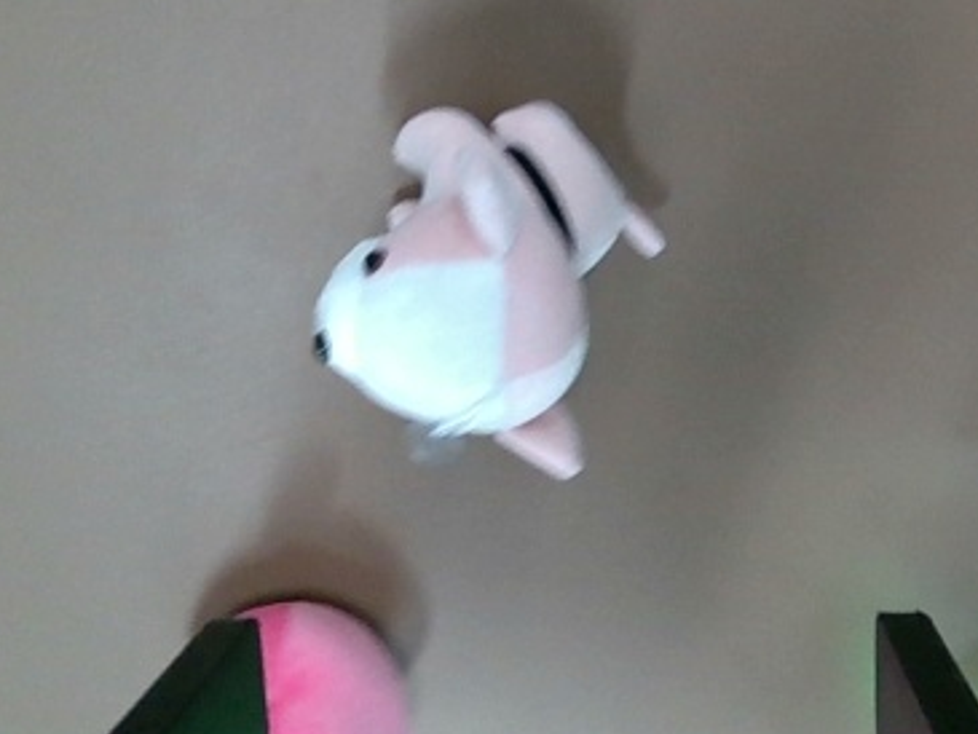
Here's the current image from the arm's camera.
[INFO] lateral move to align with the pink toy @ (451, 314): left by 6.3 centimetres
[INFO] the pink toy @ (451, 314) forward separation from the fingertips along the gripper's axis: 26.0 centimetres
